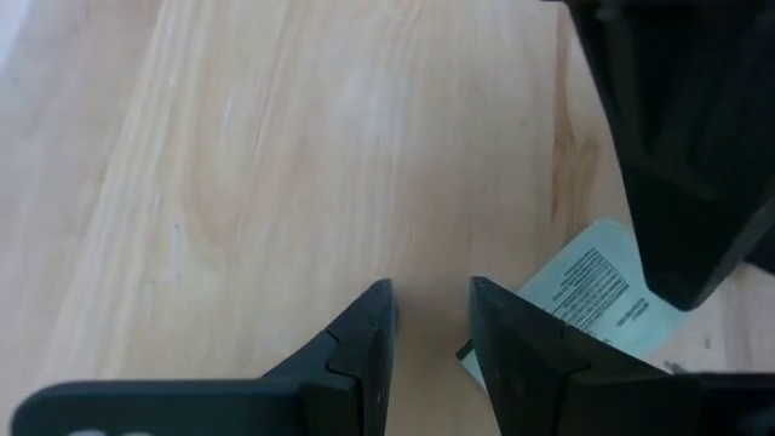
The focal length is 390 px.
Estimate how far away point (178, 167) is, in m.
0.109
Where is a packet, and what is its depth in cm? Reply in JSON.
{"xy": [595, 294], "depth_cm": 10.4}
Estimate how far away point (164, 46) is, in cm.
11.8
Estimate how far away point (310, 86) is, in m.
0.116
